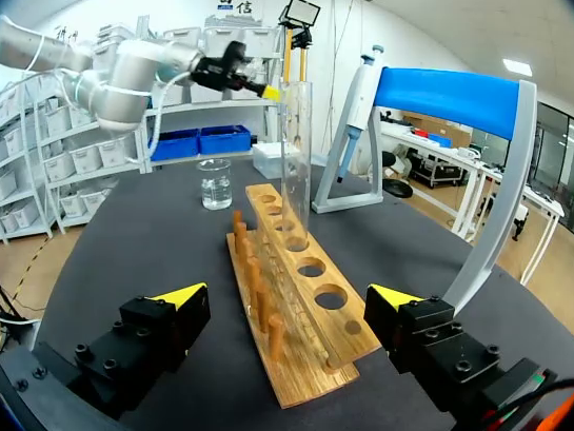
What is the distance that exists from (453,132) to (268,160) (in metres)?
3.15

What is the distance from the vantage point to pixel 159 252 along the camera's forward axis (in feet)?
0.95

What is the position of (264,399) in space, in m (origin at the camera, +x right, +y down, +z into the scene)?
(-0.018, 0.149, 0.133)

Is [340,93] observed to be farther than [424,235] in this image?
Yes

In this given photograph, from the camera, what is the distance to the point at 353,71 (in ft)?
7.45

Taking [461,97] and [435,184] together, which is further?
[435,184]

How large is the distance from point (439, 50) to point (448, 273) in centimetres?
460.5

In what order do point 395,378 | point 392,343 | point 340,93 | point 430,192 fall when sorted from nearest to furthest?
point 392,343 < point 395,378 < point 340,93 < point 430,192

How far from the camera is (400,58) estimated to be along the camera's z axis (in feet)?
7.77

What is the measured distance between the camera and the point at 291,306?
208 mm

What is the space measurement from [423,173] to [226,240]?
10.564ft

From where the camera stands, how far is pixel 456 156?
1291 mm

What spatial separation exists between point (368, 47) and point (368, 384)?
10.659 feet

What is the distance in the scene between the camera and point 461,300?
161 millimetres

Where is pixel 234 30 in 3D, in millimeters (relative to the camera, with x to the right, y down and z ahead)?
(-426, -1470, 1273)

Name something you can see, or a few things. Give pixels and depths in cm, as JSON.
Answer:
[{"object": "tube", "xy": [295, 164], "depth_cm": 14.1}]

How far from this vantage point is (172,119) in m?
1.89

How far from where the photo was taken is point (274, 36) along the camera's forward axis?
4.520 ft
